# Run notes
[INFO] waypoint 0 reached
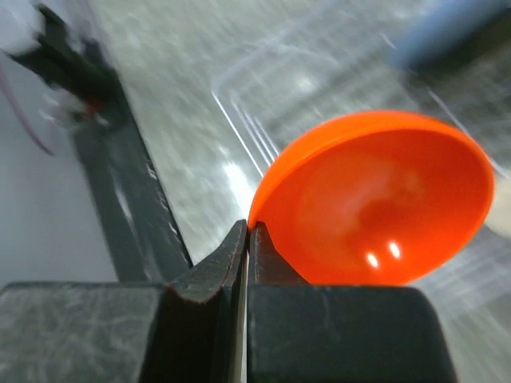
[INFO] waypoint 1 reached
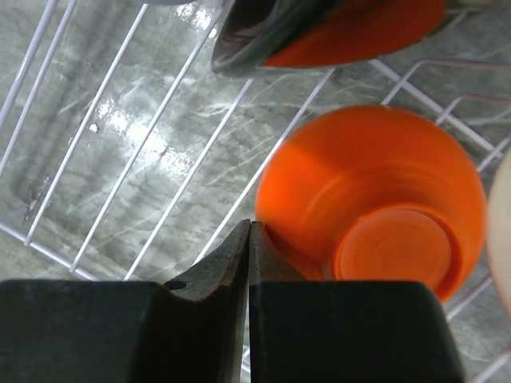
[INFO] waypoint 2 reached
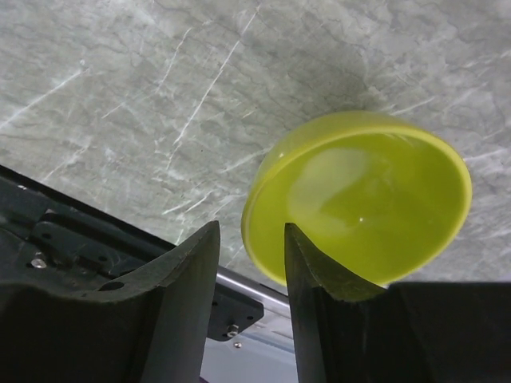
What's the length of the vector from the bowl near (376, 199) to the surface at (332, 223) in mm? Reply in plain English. Straight-line distance, the bowl near (376, 199) to the surface at (332, 223): 31 mm.
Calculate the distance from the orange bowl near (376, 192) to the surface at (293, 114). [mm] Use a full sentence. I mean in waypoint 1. The direct distance between the orange bowl near (376, 192) and the surface at (293, 114) works out to 82 mm.
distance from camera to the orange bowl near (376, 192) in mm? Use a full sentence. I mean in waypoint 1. Relative to the camera, the orange bowl near (376, 192) sits at a depth of 115 mm.
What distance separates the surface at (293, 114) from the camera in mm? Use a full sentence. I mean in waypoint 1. Seen from the camera, the surface at (293, 114) lies at a depth of 180 mm.
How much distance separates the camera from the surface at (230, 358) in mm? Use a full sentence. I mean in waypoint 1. From where the picture was taken, the surface at (230, 358) is about 70 mm away.
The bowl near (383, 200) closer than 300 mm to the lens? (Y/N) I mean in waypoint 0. Y.
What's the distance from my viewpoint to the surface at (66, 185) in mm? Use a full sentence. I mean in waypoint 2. Looking through the camera, the surface at (66, 185) is about 204 mm away.
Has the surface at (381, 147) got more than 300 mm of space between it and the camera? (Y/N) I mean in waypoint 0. N.
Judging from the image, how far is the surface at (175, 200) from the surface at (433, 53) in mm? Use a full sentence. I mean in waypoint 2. As the crow flies, the surface at (175, 200) to the surface at (433, 53) is 176 mm.
